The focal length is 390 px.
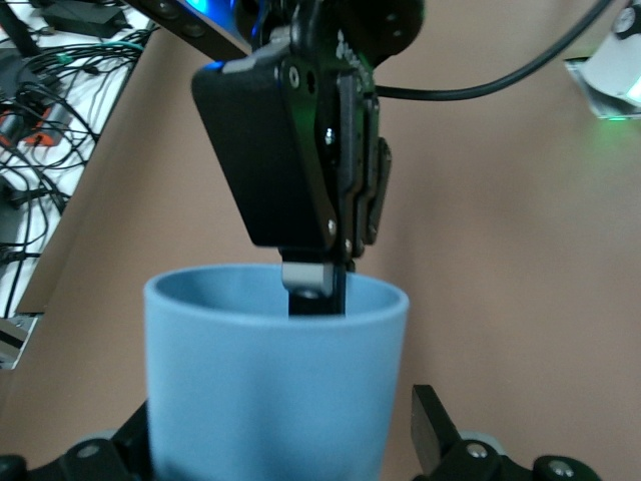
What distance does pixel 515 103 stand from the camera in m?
0.741

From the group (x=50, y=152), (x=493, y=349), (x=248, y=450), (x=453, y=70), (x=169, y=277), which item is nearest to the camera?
(x=248, y=450)

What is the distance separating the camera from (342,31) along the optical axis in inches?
6.32

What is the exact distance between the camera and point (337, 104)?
0.157 metres

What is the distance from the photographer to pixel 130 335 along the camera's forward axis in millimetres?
502

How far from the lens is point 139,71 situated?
0.853m

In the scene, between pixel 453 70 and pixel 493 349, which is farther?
pixel 453 70

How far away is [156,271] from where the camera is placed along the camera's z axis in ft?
1.830

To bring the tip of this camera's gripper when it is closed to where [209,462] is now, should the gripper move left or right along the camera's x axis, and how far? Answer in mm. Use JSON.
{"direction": "left", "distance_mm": 22}

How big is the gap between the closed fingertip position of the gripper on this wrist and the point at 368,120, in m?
0.122

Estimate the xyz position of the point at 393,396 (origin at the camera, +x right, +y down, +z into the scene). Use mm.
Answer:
(25, 56, 142)

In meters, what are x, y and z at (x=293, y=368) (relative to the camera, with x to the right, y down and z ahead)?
(-0.008, 0.035, 0.109)

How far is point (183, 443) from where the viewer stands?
11.2 cm

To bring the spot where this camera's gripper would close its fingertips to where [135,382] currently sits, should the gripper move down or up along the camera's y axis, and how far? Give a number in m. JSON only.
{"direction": "down", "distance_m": 0.105}

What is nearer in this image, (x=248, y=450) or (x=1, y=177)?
(x=248, y=450)

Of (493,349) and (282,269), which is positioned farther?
(493,349)

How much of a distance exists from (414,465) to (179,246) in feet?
1.391

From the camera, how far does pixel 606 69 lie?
71.1 cm

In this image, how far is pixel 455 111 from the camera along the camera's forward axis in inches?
28.82

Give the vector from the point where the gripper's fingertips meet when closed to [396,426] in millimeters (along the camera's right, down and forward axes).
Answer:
(91, 139, 264)

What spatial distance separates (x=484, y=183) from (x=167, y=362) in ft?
2.014

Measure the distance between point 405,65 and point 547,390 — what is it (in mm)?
673

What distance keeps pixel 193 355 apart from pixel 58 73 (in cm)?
99.5

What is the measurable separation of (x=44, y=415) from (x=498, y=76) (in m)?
0.937

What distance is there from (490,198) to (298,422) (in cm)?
57.9

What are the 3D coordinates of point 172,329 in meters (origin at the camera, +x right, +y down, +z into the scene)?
(-0.042, 0.024, 0.109)

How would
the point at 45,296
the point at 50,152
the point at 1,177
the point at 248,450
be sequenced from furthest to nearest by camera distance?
the point at 50,152
the point at 1,177
the point at 45,296
the point at 248,450
